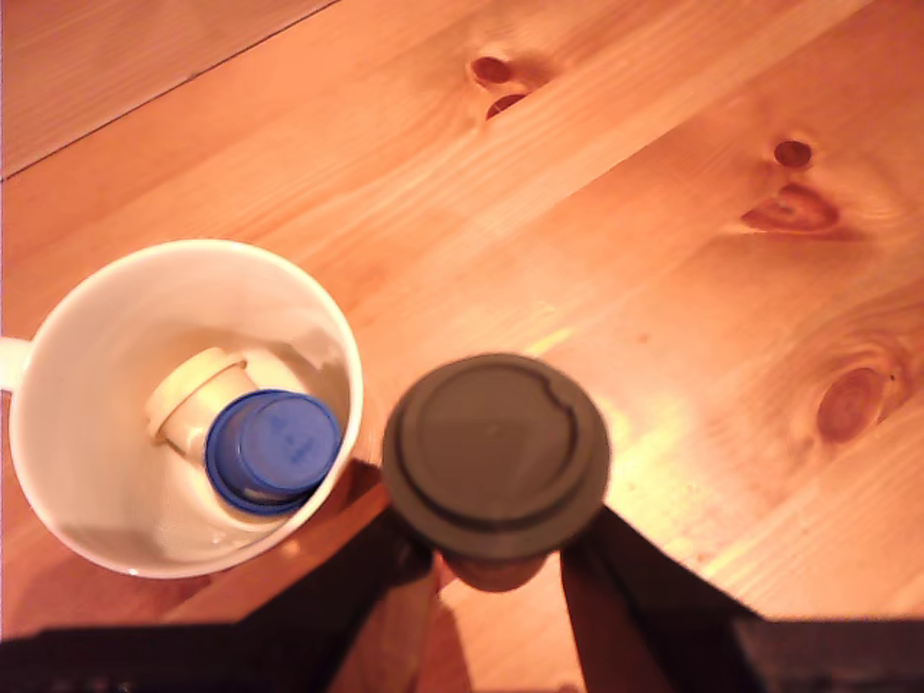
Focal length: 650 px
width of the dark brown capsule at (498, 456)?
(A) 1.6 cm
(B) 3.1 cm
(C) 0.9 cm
(B) 3.1 cm
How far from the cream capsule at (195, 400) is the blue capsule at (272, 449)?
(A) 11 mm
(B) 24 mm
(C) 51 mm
(C) 51 mm
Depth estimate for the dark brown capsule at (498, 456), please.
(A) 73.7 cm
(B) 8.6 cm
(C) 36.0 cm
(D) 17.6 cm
(B) 8.6 cm
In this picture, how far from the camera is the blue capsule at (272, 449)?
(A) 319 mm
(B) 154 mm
(B) 154 mm
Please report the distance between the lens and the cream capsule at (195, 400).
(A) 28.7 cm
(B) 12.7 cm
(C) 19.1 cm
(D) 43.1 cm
(C) 19.1 cm
